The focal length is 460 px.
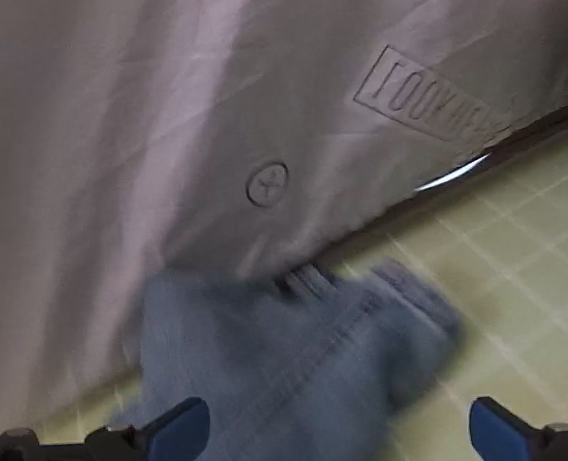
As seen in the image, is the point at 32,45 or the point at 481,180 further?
the point at 481,180

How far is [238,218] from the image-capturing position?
0.235 metres

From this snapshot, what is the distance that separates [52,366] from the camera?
24.9cm

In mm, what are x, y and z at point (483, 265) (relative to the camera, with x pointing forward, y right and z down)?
(241, 112, 18)

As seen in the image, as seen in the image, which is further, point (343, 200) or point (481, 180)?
point (481, 180)

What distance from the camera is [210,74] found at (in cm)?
19.4

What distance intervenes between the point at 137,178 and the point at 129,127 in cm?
2.5

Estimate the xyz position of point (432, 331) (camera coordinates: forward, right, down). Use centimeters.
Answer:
(19.8, 6.8, 4.6)

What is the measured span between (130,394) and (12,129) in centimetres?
17.3

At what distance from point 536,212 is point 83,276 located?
268mm

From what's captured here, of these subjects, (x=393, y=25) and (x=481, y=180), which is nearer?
(x=393, y=25)

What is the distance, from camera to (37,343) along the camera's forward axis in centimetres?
24.1

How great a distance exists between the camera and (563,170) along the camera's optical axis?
0.896 ft

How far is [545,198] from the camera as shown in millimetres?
261

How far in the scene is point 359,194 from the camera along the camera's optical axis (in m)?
0.246

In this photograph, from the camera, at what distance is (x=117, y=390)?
10.61 inches

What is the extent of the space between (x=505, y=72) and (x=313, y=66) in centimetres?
11.2

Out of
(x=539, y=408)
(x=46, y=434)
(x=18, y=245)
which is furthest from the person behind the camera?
(x=46, y=434)

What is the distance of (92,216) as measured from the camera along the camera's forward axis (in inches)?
8.52

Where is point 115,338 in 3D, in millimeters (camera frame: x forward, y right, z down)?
(251, -100, 60)

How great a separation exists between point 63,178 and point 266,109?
0.337 ft

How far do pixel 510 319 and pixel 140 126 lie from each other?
20.1 centimetres

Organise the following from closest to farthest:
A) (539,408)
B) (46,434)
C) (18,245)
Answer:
(539,408) < (18,245) < (46,434)
